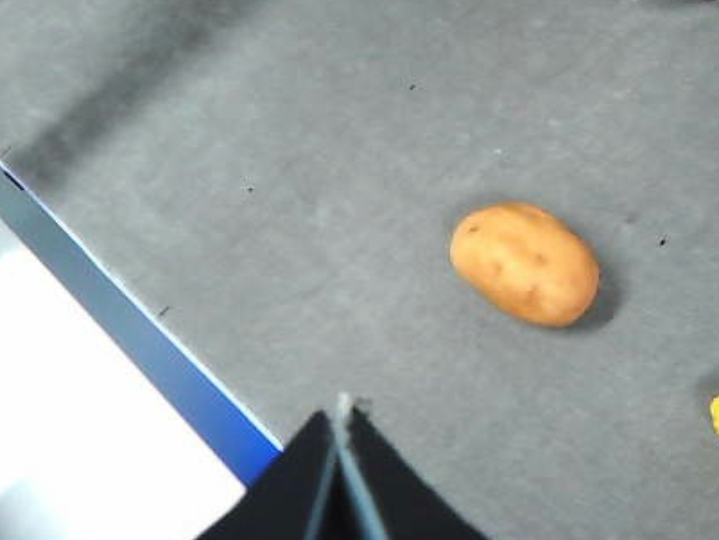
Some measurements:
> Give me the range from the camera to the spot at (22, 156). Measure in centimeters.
64.4 cm
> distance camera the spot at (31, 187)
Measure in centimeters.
62.7 cm
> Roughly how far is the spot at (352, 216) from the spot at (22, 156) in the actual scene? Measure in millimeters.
283 mm
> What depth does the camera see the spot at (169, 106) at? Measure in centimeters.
64.2 cm
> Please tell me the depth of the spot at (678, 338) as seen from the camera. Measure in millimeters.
479 mm
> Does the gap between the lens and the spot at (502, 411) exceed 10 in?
yes
